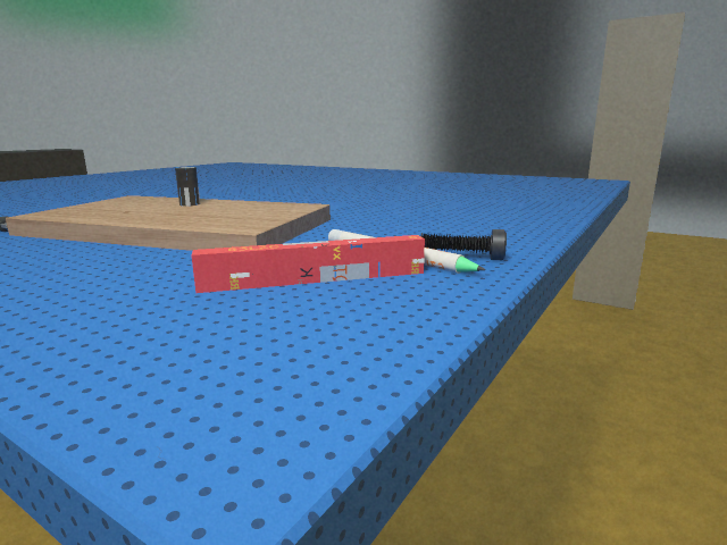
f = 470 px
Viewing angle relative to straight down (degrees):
73
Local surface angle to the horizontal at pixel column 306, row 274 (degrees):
90
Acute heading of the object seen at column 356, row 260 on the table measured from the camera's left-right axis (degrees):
14
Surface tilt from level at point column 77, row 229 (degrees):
90
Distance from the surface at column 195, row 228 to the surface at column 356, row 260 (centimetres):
12.8
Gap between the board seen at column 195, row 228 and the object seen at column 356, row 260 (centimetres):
5.3
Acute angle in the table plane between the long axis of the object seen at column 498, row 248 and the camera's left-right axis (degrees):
12
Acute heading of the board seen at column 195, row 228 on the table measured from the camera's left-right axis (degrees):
18
